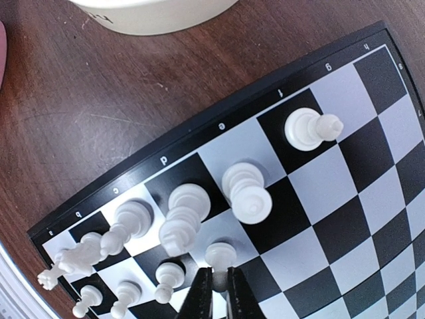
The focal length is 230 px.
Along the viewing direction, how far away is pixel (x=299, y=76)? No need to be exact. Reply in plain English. In this image, the depth of pixel (x=299, y=76) is roughly 4 inches.
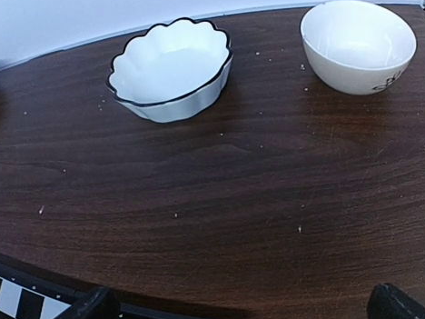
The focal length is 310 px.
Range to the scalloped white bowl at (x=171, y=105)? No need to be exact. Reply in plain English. By my estimate, the scalloped white bowl at (x=171, y=105) is 11 inches from the camera.
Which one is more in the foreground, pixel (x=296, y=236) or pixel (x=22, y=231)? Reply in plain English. In the depth comparison of pixel (x=296, y=236) and pixel (x=22, y=231), the closer one is pixel (x=296, y=236).
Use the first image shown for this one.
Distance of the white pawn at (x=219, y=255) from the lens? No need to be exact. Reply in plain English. The image puts the white pawn at (x=219, y=255) at a depth of 4 inches.
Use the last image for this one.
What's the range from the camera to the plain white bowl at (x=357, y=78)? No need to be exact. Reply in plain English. The depth of the plain white bowl at (x=357, y=78) is 10 inches.
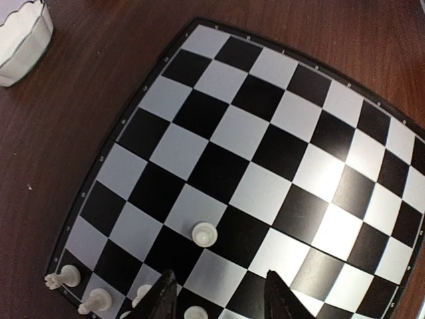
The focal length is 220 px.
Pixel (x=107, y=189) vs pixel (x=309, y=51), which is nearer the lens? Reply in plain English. Between pixel (x=107, y=189) and pixel (x=309, y=51), the lens is nearest to pixel (x=107, y=189).
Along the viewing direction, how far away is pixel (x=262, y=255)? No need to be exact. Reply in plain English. Pixel (x=262, y=255) appears at a camera distance of 5 inches.
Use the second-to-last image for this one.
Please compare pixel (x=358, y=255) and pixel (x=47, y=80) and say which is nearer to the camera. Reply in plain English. Between pixel (x=47, y=80) and pixel (x=358, y=255), the nearer to the camera turns out to be pixel (x=358, y=255).
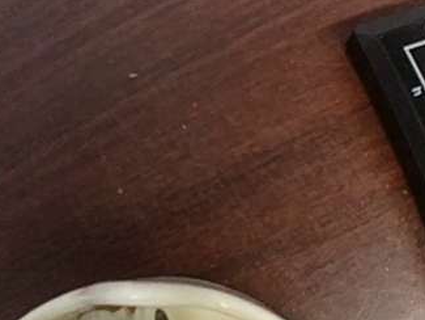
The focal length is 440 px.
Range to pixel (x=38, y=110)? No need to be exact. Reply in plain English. From the lens, pixel (x=38, y=110) is about 6 inches away.
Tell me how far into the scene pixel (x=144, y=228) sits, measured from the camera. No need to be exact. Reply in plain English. Along the camera's viewing axis, pixel (x=144, y=228) is 6 inches out.
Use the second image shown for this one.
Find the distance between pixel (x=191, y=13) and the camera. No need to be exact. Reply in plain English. Pixel (x=191, y=13) lies at roughly 17 inches from the camera.
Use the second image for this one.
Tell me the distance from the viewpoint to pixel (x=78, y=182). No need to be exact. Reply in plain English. Measured from the camera, pixel (x=78, y=182) is 12 inches away.
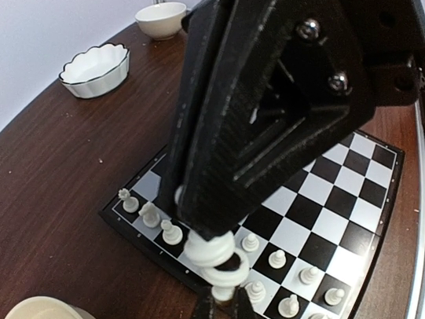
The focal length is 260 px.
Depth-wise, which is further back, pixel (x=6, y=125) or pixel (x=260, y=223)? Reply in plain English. In this photo, of pixel (x=6, y=125) and pixel (x=260, y=223), the more distant one is pixel (x=6, y=125).
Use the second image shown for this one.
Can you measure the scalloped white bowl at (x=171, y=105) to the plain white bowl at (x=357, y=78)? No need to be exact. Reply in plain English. Measured in 3D, the distance from the scalloped white bowl at (x=171, y=105) to the plain white bowl at (x=357, y=78) is 7 inches.
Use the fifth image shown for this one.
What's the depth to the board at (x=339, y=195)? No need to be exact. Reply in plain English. The board at (x=339, y=195) is at a depth of 10 inches.
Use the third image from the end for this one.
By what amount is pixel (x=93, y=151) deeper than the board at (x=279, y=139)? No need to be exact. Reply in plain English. Taking the board at (x=279, y=139) as the reference, pixel (x=93, y=151) is farther away by 1 inch.
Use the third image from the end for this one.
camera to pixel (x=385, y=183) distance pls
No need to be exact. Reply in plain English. From the lens, pixel (x=385, y=183) is about 6 inches away.
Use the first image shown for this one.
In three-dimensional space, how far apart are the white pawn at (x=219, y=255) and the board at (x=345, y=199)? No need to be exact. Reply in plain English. The board at (x=345, y=199) lies at a distance from the white pawn at (x=219, y=255) of about 3 inches.
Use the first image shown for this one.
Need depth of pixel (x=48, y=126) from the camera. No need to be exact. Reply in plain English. The distance between the lens and pixel (x=48, y=126) is 5 inches.
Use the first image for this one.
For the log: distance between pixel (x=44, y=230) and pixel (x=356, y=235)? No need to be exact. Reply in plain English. The distance separating pixel (x=44, y=230) and pixel (x=356, y=235) is roughly 8 inches.
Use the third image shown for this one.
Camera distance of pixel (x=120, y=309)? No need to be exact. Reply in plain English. The camera is separated from pixel (x=120, y=309) by 5 inches.
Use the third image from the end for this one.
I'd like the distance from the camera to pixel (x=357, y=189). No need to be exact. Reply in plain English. The depth at pixel (x=357, y=189) is 6 inches.
